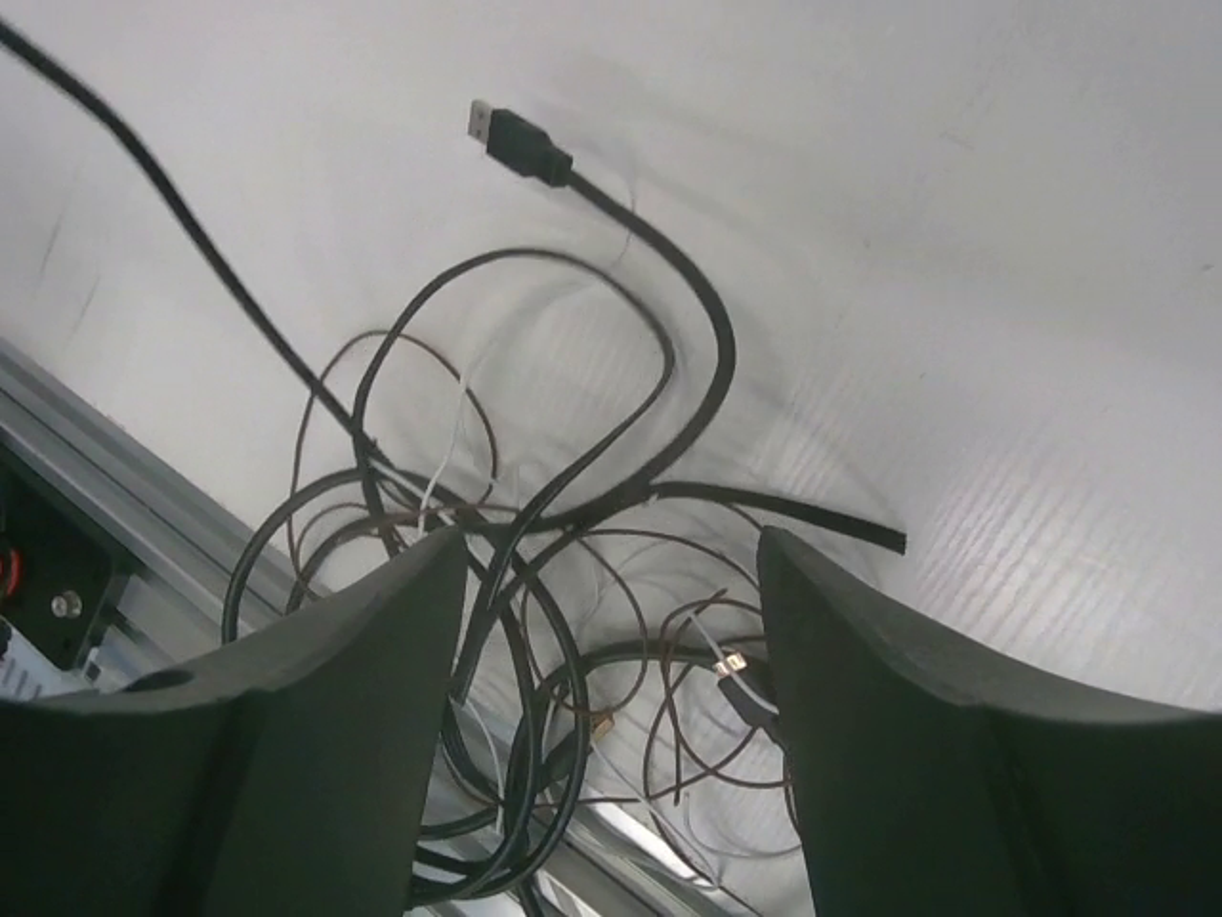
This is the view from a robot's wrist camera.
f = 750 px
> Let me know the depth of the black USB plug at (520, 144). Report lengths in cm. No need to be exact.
30 cm
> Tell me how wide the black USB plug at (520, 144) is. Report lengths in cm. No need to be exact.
2 cm
